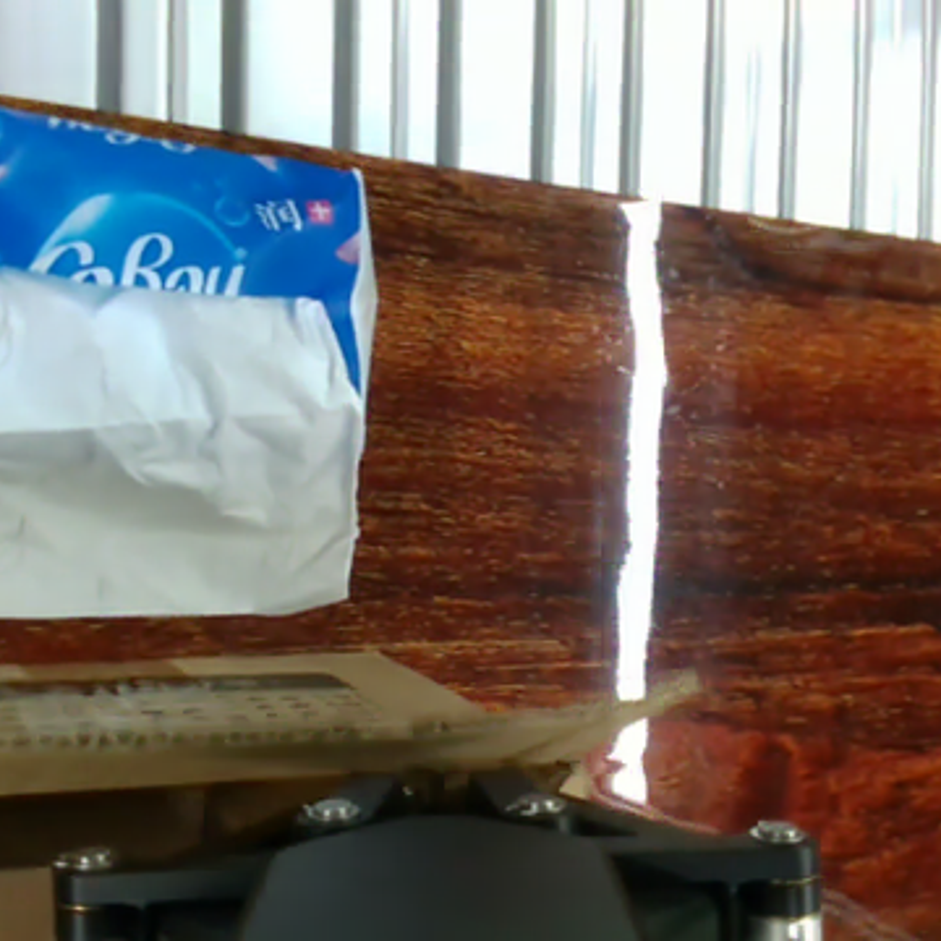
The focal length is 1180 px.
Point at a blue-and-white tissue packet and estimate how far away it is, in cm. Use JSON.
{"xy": [116, 291], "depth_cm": 33.6}
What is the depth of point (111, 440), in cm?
34.0
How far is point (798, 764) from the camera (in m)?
0.520
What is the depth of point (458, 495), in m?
0.443
